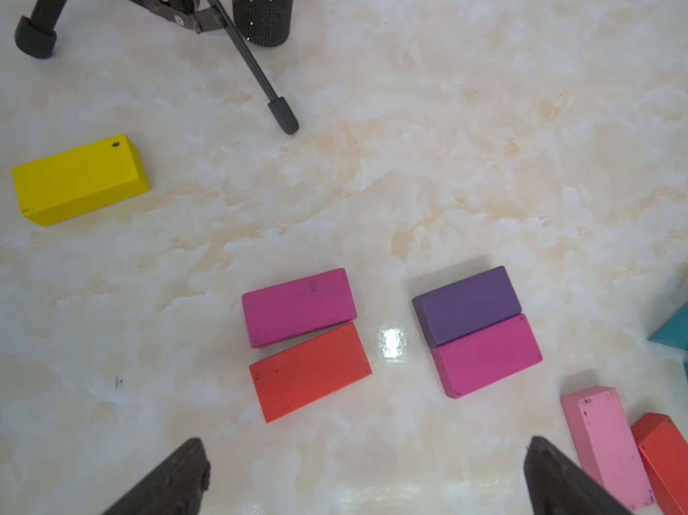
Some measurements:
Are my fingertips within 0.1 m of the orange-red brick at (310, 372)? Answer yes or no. yes
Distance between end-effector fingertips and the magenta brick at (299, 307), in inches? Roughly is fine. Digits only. 4
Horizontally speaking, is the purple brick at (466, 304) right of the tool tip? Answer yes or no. yes
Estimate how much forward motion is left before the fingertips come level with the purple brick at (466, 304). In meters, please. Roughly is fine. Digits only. 0.10
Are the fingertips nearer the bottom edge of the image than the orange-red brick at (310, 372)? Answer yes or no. yes
